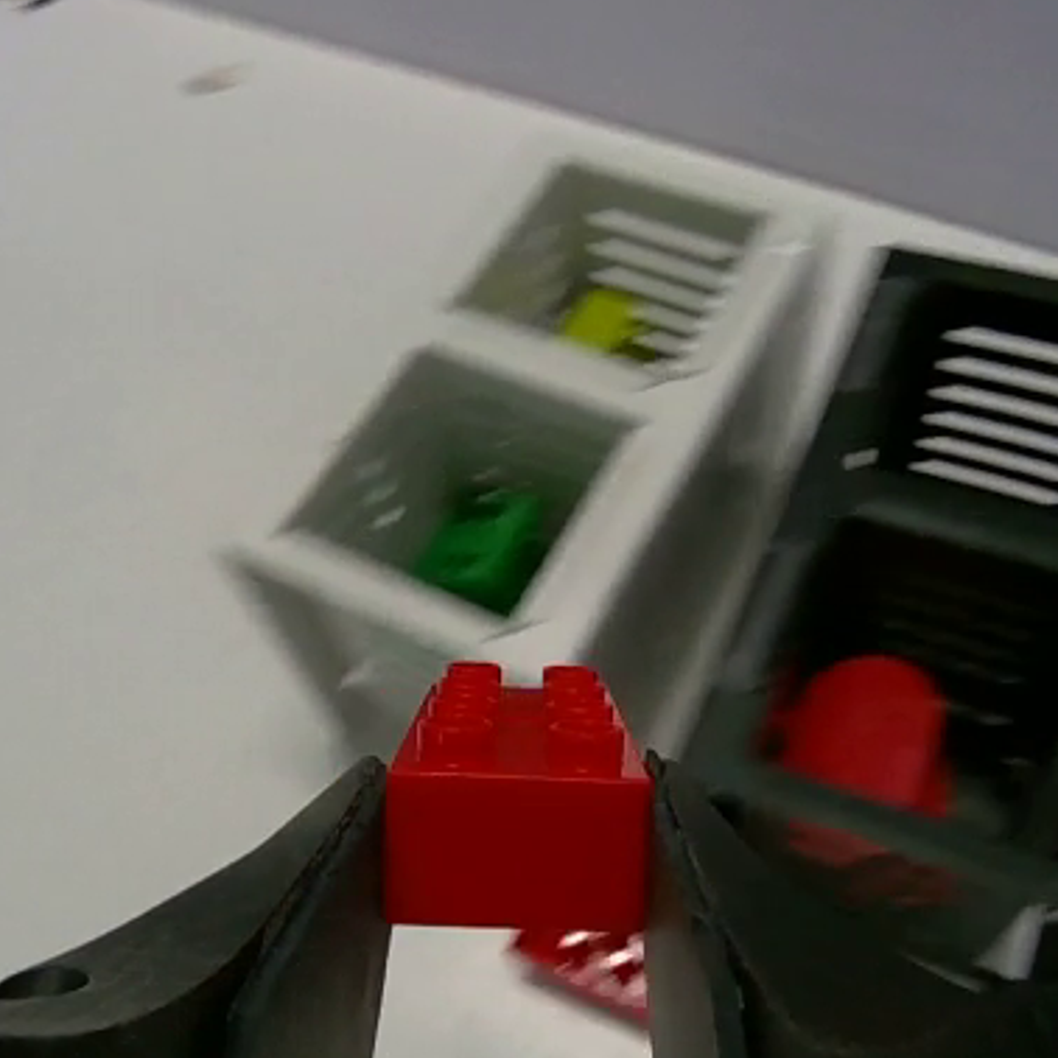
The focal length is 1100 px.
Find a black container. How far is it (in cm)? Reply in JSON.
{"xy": [992, 524], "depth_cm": 28.1}
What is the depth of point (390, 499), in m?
0.35
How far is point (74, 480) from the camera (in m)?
0.49
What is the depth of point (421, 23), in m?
0.58
